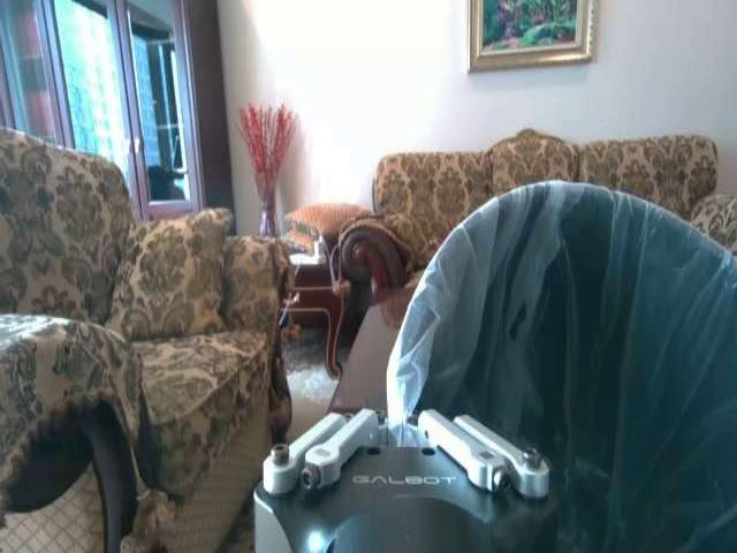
Would the point at (313, 493) be more than 0.07 meters from the camera in this shot? (yes/no)
Answer: yes
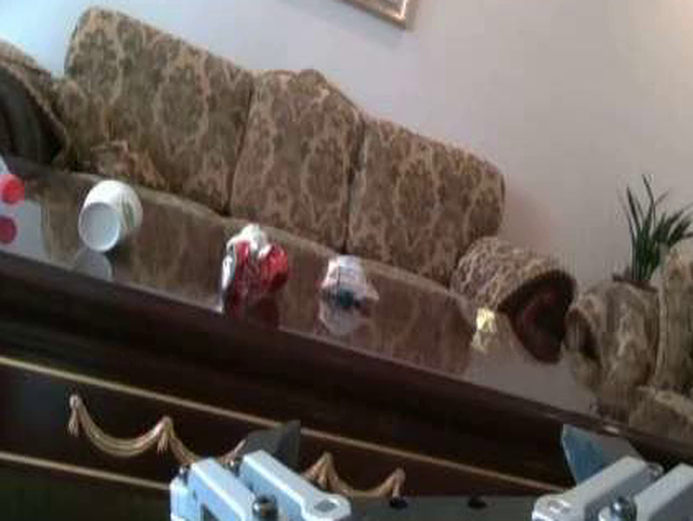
Would the point at (55, 45) be more than 2 meters from the camera in this shot? (yes/no)
Answer: yes
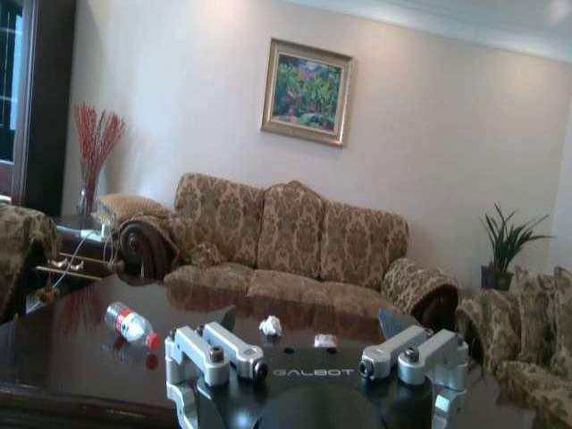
Would the point at (37, 155) be more than 4 meters from the camera in this shot? (yes/no)
Answer: no
